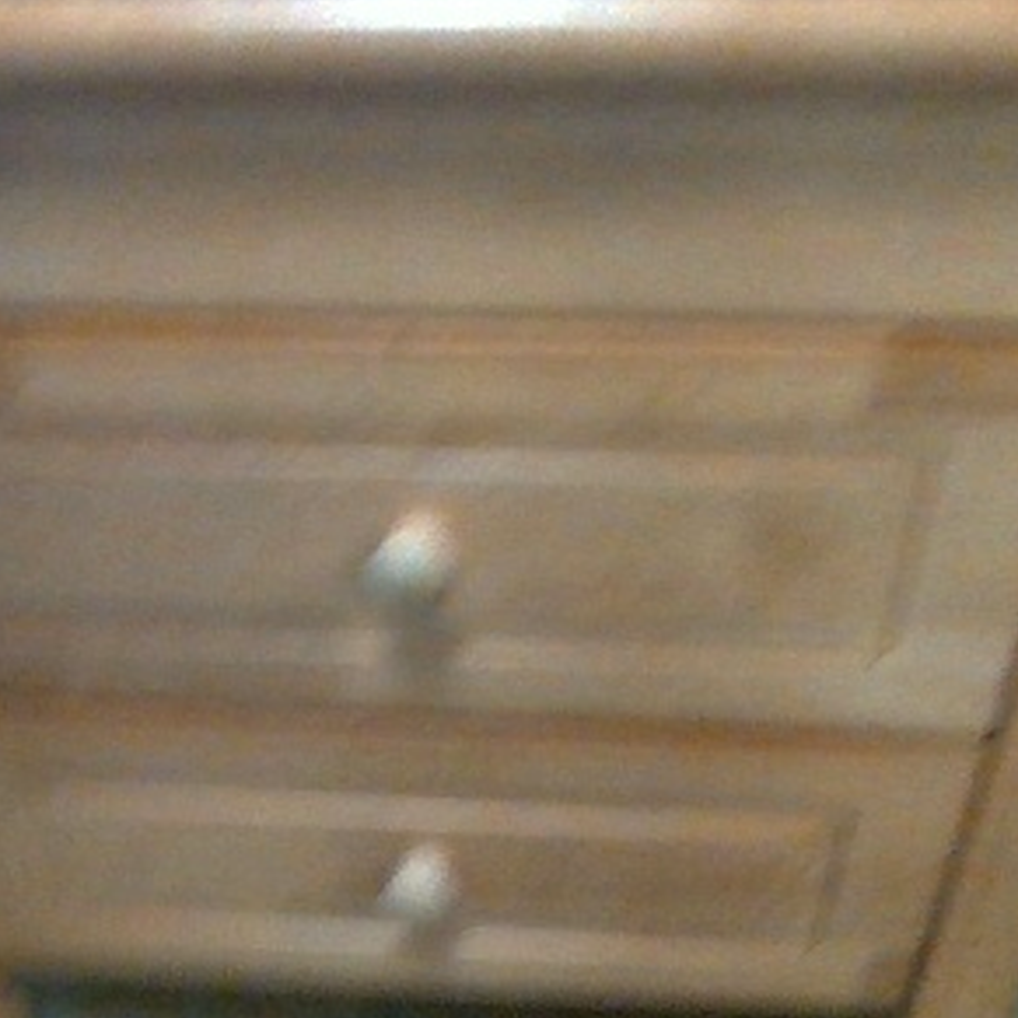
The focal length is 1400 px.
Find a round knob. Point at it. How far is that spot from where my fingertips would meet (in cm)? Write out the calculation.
Where the fingertips would meet: at (488, 847), depth ~ 10.0 cm
Round knob: at (414, 568), depth ~ 40.9 cm
Forward = object depth - fingertip depth = 40.9 - 10.0 = 30.9 cm
Right of the fingertips ~ 0.2 cm
Down from the fingertips ~ -1.3 cm
Total distance = sqrt(forward**2 + right**2 + down**2) = sqrt(30.9**2 + 0.2**2 + (-1.3)**2) = 30.9 cm
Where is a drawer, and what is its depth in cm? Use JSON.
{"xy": [732, 526], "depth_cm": 40.2}
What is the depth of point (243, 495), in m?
0.411
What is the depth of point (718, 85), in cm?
31.9
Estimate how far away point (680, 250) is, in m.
0.352
